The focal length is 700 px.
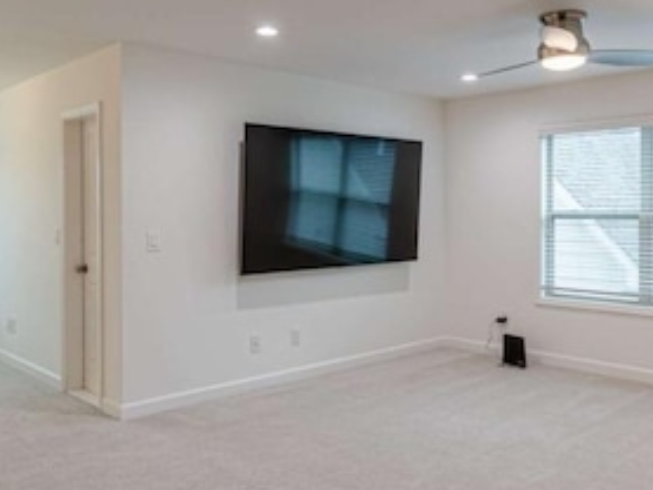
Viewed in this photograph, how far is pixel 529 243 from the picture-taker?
20.3 ft

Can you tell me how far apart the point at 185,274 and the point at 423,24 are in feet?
7.79

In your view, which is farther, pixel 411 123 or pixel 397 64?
pixel 411 123

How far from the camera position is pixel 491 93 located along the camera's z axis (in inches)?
251

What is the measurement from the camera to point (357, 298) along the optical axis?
20.3 feet

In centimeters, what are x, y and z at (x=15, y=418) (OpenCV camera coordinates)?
(-207, 116, 489)

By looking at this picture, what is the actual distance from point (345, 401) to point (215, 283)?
127 cm

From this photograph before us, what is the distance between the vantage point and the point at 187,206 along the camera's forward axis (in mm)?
5021

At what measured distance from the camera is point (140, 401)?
4.80m

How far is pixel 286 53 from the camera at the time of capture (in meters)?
4.92

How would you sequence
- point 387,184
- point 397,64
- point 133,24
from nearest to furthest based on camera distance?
point 133,24
point 397,64
point 387,184

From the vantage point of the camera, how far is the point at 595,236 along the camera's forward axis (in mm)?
5784

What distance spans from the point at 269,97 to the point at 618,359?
351cm

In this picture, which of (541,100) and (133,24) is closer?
(133,24)

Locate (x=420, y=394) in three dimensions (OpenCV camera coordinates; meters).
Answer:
(0.72, 1.12, 5.24)

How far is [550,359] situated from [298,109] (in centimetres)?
306

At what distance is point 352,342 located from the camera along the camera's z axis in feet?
20.1

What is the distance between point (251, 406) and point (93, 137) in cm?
234

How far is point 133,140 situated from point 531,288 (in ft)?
11.9

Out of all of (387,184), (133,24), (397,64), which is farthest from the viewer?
(387,184)

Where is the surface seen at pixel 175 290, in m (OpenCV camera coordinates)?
(-1.04, 0.32, 4.97)

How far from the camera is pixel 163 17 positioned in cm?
410

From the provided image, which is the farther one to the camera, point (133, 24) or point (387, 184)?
point (387, 184)
